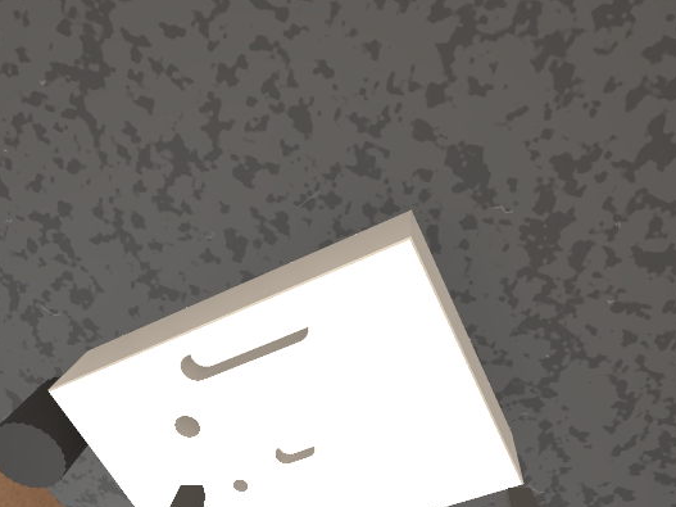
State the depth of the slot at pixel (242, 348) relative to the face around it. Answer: ~7 millimeters
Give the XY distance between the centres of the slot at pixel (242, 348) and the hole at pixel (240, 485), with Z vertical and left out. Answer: ~44 millimeters
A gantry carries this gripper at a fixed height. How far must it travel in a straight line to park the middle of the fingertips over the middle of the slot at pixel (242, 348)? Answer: ~36 millimeters
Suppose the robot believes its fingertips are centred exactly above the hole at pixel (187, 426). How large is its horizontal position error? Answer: ~48 millimeters
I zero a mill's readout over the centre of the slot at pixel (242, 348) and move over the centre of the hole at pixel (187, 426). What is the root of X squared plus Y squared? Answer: ~30 millimeters
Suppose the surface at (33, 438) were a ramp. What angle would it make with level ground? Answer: ~0°
